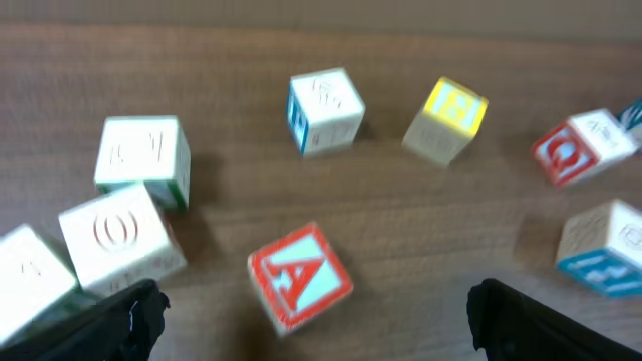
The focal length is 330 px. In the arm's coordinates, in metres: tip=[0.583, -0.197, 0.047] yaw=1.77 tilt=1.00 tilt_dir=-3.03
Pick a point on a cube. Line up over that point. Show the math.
Cube: pixel (299, 276)
Where the gripper would land: (306, 313)
Error right in the image ≈ -0.004 m
Error up in the image ≈ 0.013 m
Image right, in the arm's axes = (cos(yaw), sin(yaw)) = (cos(1.77), sin(1.77)) = (-0.198, 0.980)
Image up, in the arm's axes = (-sin(yaw), cos(yaw)) = (-0.980, -0.198)
Move = error right * image right + error up * image up = -0.004 * (-0.198, 0.980) + 0.013 * (-0.980, -0.198) = (-0.012, -0.006) m
Goal = tip + move = (0.583, -0.197) + (-0.012, -0.006) = (0.571, -0.203) m
Length of the move = sqrt((-0.012)^2 + (-0.006)^2) = 0.013 m
Lined up to begin with (within 0.02 m)? 0.013 < 0.02, so yes
